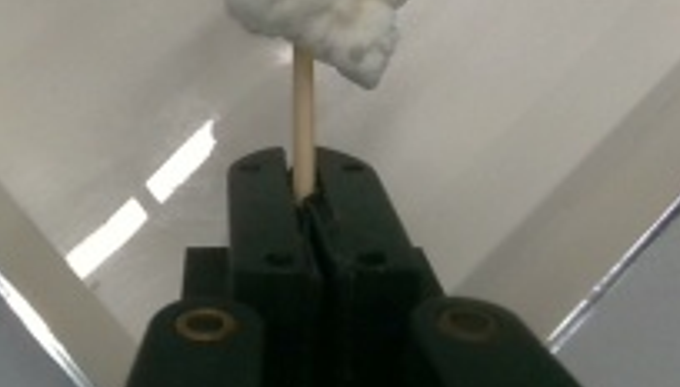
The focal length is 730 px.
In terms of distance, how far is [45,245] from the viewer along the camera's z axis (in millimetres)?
111

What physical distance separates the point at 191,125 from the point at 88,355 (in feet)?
0.140

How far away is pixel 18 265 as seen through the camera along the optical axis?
10.2cm

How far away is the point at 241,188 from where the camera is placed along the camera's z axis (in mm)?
93

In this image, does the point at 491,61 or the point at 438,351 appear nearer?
the point at 438,351

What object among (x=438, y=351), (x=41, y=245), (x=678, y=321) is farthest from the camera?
(x=678, y=321)

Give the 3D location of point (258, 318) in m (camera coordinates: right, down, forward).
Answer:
(-0.009, 0.013, 0.074)

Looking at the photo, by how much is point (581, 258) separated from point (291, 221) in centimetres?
6.2

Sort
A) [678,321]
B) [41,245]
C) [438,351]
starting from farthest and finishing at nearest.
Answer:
[678,321] → [41,245] → [438,351]

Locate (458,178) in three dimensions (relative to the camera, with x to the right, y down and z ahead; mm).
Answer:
(20, -3, 129)

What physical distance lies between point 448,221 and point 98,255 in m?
0.059

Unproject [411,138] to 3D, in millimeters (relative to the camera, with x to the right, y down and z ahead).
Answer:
(12, -10, 129)

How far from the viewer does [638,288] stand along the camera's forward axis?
13.4 centimetres

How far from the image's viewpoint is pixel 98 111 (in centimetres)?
11.9

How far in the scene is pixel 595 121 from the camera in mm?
137

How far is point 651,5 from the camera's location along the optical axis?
0.145m

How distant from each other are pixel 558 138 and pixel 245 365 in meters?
0.086

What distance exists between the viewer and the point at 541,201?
131 millimetres

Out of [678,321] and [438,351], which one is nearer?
[438,351]

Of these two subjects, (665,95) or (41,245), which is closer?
(41,245)

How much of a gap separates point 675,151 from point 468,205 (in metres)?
0.035

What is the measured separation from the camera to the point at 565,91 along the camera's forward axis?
0.137m

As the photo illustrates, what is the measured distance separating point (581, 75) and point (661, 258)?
35mm
